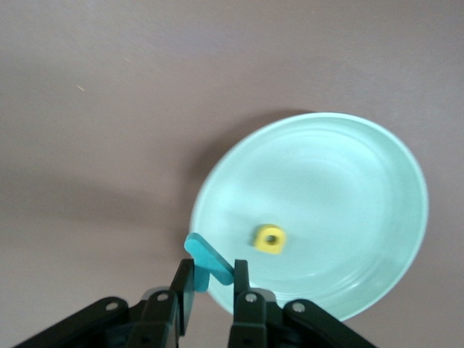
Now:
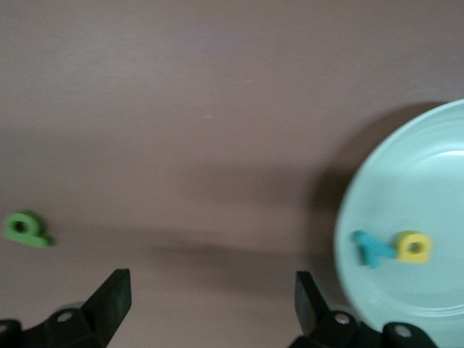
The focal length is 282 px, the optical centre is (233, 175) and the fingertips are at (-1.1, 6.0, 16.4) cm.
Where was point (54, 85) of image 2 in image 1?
out of view
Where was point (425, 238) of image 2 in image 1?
[282, 233]
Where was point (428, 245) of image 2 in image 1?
[283, 239]
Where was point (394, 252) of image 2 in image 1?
[252, 240]
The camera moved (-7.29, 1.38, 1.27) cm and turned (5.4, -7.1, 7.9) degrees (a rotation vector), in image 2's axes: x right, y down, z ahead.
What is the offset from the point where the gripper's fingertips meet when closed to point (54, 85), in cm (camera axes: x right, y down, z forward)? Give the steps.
Same point in image 1: out of view, so can't triangulate
Estimated depth ~ 20.3 cm
Right of the camera ~ -13.1 cm
Down from the camera ~ -6.6 cm
Offset = (right, down, depth) - fingertips = (-13.1, -6.6, 20.3) - (-1.1, 6.0, 16.4) = (-12.0, -12.6, 3.9) cm
Would the fingertips close on that exact spot? no
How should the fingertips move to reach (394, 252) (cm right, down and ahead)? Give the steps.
Same point in image 1: (252, 240)
Lens distortion: small
Corrected for the turn = (252, 240) rotated by (-5.4, 7.1, -7.9) degrees = (300, 264)
Parallax in x = 300 - 394 = -94 px
Pixels from centre = 300 - 233 = 67 px
Depth = (focal length * move right - pixels from centre * move ahead) / parallax = (282 * (-7.29) - 67 * 1.27) / (-94) = (-2055.78 - 85.09) / (-94) = -2140.87 / (-94) = 22.8 cm
Right of the camera ~ 13.1 cm
Down from the camera ~ 6.4 cm
Offset = (right, down, depth) - fingertips = (13.1, 6.4, 22.8) - (-1.1, 6.0, 16.4) = (14.2, 0.4, 6.4) cm
Would the fingertips close on that exact spot? no
